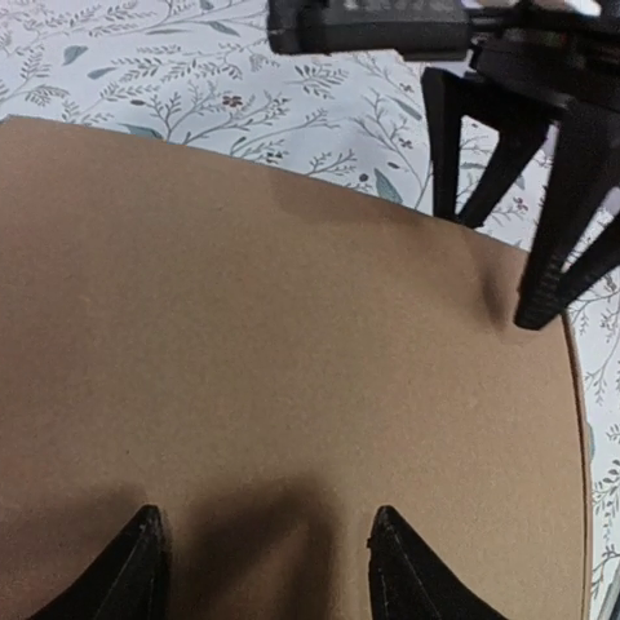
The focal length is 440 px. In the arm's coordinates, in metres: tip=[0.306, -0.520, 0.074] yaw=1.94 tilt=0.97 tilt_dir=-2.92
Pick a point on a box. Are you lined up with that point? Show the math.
Box: at (124, 322)
Going straight down, the gripper lands at: (261, 531)
Error right in the image ≈ -0.040 m
Error up in the image ≈ 0.054 m
Image right, in the arm's axes = (cos(yaw), sin(yaw)) = (cos(1.94), sin(1.94)) = (-0.361, 0.933)
Image up, in the arm's axes = (-sin(yaw), cos(yaw)) = (-0.933, -0.361)
Move = error right × image right + error up × image up = -0.040 × (-0.361, 0.933) + 0.054 × (-0.933, -0.361) = (-0.036, -0.057) m
Goal = tip + move = (0.306, -0.520) + (-0.036, -0.057) = (0.270, -0.577) m
Length of the move = √((-0.036)² + (-0.057)²) = 0.067 m
Lined up (within 0.02 m)? 0.067 ≥ 0.02, so no
